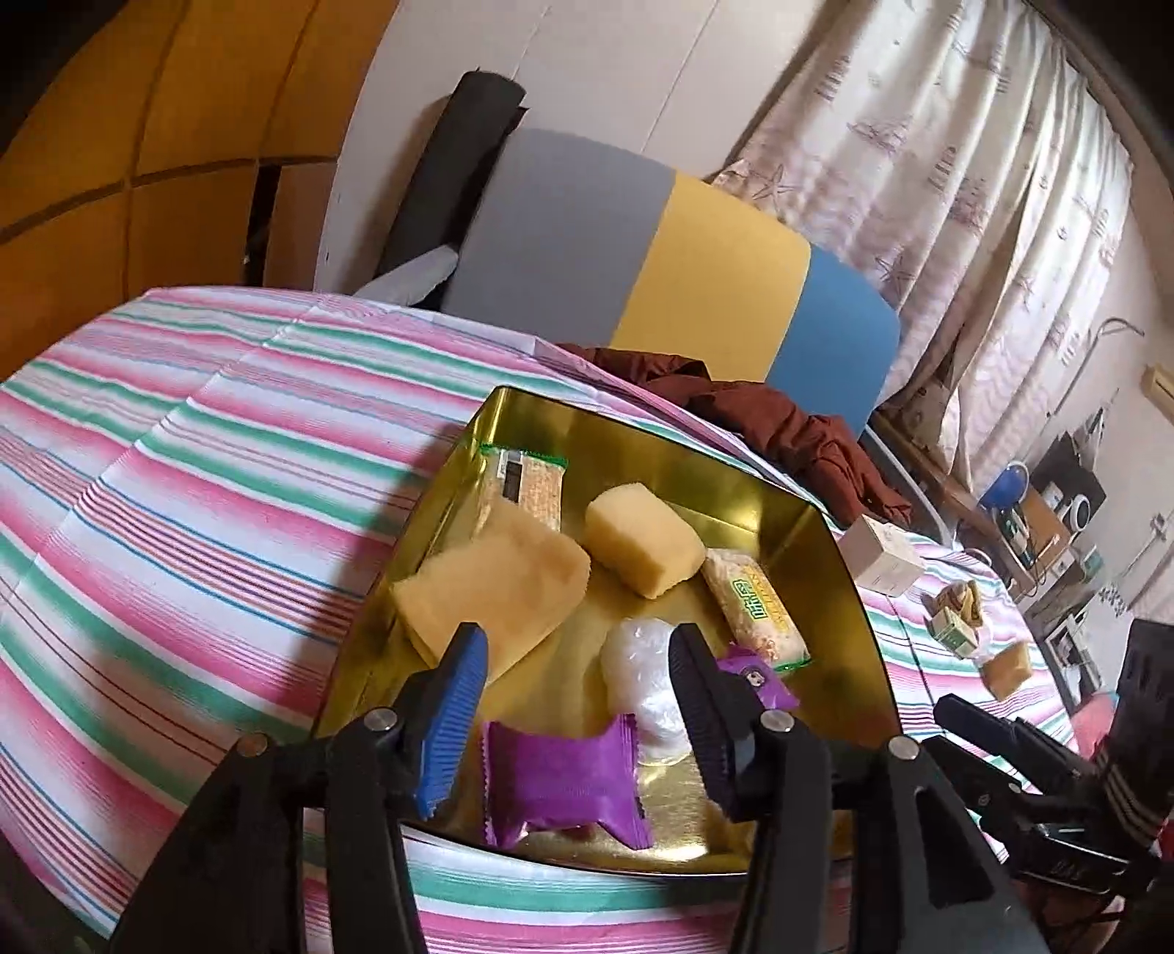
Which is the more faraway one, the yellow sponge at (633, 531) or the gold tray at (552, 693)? the yellow sponge
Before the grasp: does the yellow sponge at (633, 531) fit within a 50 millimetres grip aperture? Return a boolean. false
